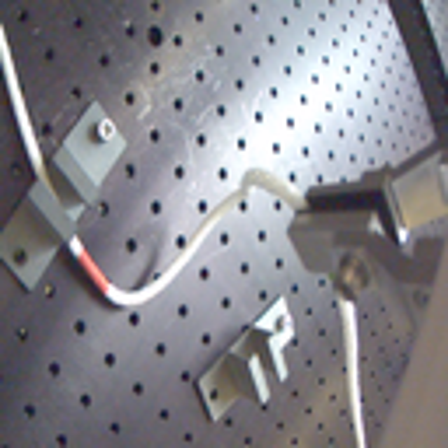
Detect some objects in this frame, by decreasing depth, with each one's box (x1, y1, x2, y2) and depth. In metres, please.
1. gray metal bracket: [200, 298, 294, 420], 0.271 m
2. gray clamp block: [49, 102, 126, 220], 0.200 m
3. gray clamp block: [0, 182, 74, 290], 0.183 m
4. white cable: [0, 24, 56, 196], 0.176 m
5. gray metal bracket: [0, 102, 126, 290], 0.175 m

